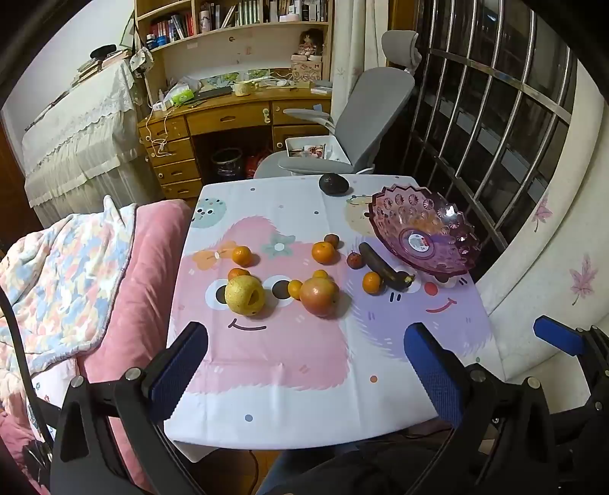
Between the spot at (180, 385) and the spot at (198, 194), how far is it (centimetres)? 164.0 cm.
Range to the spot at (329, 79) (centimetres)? 112.8 cm.
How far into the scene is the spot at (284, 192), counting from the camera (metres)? 0.618 m.
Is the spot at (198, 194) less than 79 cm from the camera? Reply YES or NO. NO.
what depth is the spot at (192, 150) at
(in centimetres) 120.7 cm.
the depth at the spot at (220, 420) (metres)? 0.297 m.
